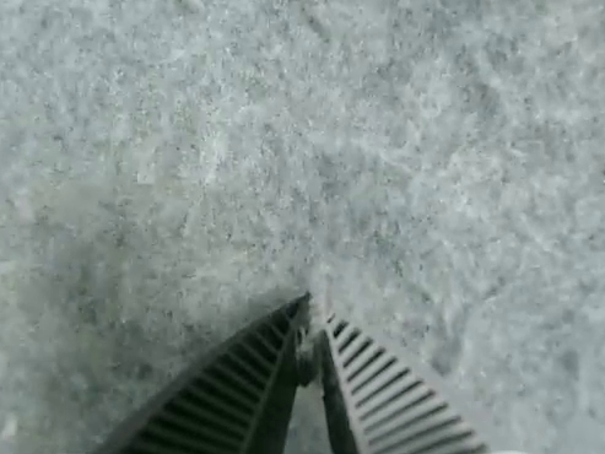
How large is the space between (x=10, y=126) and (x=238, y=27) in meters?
0.08

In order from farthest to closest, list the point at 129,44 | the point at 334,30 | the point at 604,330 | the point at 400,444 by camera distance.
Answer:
the point at 129,44, the point at 334,30, the point at 604,330, the point at 400,444

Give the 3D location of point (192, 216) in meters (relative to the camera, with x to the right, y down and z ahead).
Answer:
(-0.029, -0.003, 0.148)

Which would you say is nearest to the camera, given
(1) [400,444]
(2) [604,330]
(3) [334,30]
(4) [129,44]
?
(1) [400,444]

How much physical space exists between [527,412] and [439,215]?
0.154ft

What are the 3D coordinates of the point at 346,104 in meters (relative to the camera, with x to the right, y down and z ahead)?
(0.011, -0.030, 0.134)

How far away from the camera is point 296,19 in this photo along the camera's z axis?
139mm

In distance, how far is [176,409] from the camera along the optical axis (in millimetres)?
93

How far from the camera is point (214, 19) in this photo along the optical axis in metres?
0.15

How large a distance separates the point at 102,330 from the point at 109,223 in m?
0.03

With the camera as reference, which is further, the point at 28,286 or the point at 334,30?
the point at 28,286

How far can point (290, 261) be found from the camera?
0.14m

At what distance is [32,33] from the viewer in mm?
167

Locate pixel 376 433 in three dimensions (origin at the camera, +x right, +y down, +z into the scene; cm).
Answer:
(1.1, 3.2, 8.5)

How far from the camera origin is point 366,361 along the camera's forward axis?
0.10 meters

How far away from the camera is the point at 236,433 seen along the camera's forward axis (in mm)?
89

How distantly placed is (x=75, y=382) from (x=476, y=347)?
0.11m

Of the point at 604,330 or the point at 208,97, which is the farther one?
the point at 208,97

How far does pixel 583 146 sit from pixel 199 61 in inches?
3.82

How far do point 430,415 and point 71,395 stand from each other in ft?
0.37

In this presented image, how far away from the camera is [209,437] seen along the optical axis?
87mm

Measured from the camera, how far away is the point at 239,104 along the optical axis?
0.14 m

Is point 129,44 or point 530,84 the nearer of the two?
point 530,84
